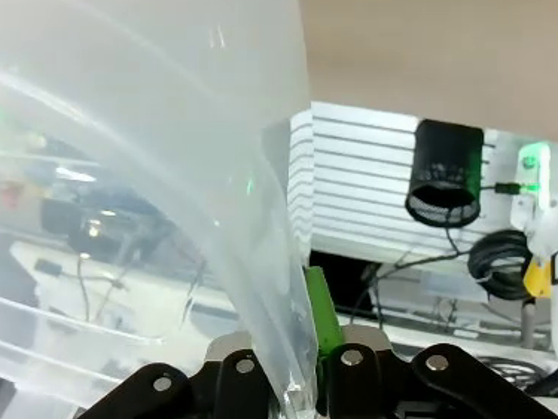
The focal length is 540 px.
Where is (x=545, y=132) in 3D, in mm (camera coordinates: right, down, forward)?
(198, -55, 367)

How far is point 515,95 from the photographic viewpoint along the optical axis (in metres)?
0.35

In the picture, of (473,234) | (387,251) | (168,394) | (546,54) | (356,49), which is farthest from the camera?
(387,251)

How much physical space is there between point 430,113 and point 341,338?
0.978ft

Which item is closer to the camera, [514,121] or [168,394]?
[168,394]

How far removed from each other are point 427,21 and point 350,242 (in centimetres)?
55.9

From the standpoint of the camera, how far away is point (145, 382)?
0.11 metres

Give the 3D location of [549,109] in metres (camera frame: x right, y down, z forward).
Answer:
(0.192, -0.069, 0.346)

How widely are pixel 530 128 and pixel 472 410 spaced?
326 mm

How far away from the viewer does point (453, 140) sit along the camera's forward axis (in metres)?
0.56

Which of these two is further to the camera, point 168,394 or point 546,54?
point 546,54

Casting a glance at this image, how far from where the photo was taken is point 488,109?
0.36 m

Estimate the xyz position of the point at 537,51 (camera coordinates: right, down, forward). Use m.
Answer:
(0.166, -0.100, 0.309)

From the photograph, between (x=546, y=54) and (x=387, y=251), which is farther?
(x=387, y=251)

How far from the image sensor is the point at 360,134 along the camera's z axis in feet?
2.11

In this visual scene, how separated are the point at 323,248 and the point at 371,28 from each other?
585 millimetres

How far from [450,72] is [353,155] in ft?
1.09

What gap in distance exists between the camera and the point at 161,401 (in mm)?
101

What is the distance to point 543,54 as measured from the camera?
30.9cm

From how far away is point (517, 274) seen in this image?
0.75m

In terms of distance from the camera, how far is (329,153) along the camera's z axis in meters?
0.69

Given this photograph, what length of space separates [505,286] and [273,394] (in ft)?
2.50

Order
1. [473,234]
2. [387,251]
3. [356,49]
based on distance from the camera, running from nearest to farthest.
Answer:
[356,49]
[473,234]
[387,251]
